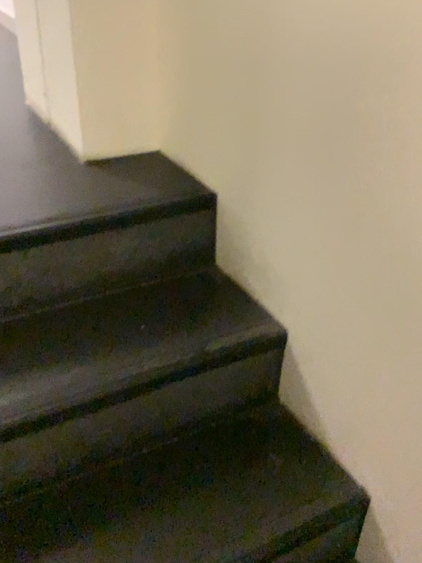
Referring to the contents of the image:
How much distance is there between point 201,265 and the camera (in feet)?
4.04

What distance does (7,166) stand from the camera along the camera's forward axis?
4.33 ft

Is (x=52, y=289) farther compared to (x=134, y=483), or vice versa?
(x=52, y=289)

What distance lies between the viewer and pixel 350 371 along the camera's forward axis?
910 mm

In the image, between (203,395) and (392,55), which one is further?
(203,395)

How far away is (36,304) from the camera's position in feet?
3.57

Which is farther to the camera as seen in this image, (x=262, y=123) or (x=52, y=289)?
(x=52, y=289)

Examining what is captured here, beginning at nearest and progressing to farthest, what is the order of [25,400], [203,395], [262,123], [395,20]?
[395,20]
[25,400]
[262,123]
[203,395]

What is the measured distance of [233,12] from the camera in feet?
3.12

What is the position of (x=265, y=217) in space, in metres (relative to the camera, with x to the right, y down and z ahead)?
(0.10, -0.12, 1.04)

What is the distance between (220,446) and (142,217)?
459 millimetres

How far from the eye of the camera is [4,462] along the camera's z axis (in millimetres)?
899

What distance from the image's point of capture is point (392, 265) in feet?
2.49

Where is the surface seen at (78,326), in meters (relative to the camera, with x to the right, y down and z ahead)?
(-0.25, 0.08, 1.07)

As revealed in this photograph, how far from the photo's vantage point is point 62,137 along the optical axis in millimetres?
1421

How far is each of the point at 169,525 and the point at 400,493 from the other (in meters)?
0.36

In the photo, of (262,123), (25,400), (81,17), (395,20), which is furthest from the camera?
(81,17)

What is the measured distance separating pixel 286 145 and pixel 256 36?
18cm

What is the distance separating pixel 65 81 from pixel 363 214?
0.86 m

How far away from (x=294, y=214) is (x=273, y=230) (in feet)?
0.29

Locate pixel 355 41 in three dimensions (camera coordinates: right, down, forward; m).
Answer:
(0.18, -0.31, 0.72)

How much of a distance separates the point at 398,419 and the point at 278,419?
0.31m

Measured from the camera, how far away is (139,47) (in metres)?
1.22
